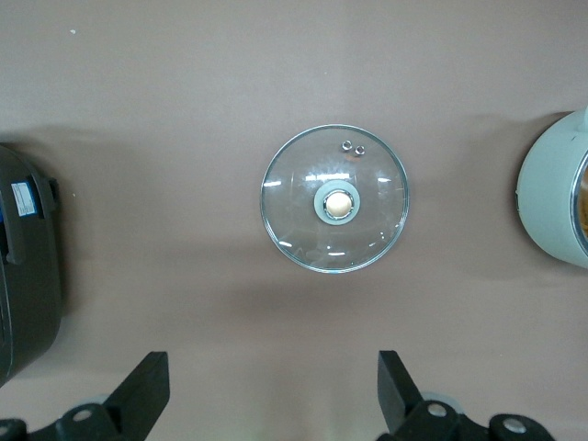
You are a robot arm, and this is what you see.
Let me know the depth of the cooker located at (23, 267). A rough figure will do.
Somewhere near 18 in.
Let me know the depth of the lid located at (335, 199). A rough figure will do.
Somewhere near 21 in.
Would you mind estimating how wide the lid located at (335, 199) is? A rough figure will do.
9 in
Distance of the cooker located at (23, 267) relative to the lid located at (335, 199)? A rough figure will do.
The distance is about 17 in.
